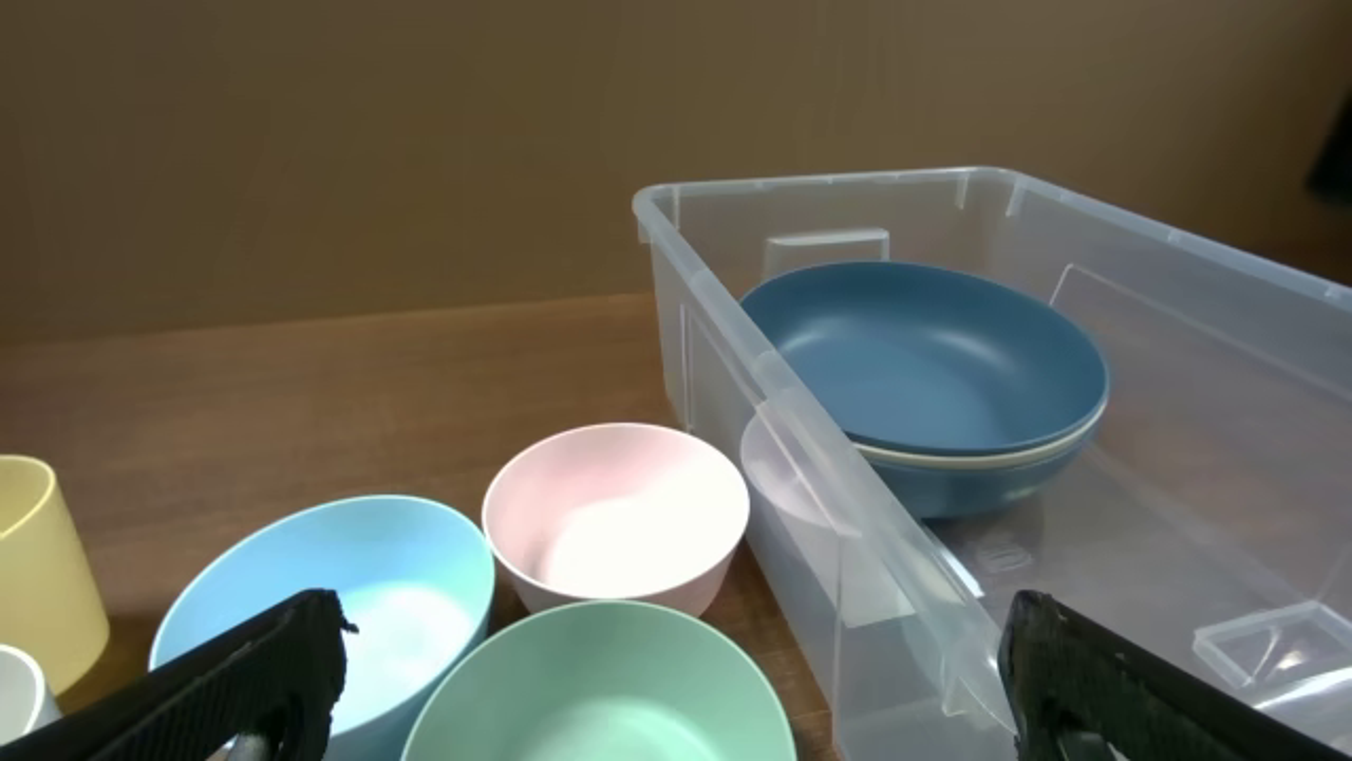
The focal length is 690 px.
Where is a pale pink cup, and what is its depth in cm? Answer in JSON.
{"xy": [617, 506], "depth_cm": 35.9}
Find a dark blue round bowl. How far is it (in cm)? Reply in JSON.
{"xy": [945, 366], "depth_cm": 43.0}
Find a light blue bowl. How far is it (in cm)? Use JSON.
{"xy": [391, 550], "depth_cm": 31.3}
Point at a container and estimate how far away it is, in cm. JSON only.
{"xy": [1186, 535], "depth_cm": 35.2}
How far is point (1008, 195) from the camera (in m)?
0.454
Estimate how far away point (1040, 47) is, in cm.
58.7
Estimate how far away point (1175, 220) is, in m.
0.711
